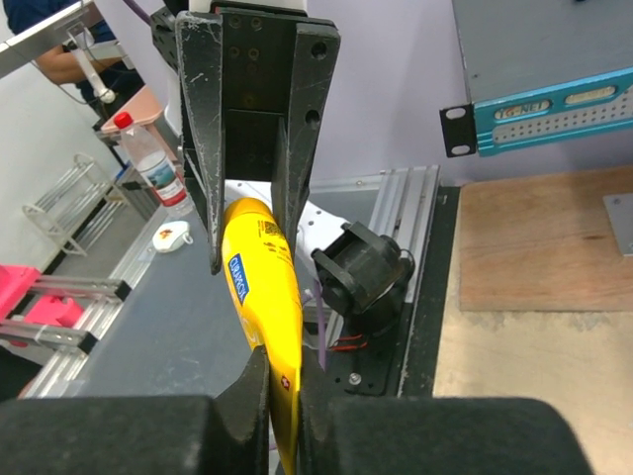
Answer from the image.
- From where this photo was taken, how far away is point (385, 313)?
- Estimated at 51.3 cm.
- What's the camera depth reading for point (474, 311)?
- Looks like 52.4 cm.
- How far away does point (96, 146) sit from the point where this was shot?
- About 204.7 cm.
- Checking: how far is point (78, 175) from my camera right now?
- I'd estimate 196.8 cm.
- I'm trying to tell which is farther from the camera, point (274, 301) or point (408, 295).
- Point (408, 295) is deeper.
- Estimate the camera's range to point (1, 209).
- 170.8 cm from the camera.
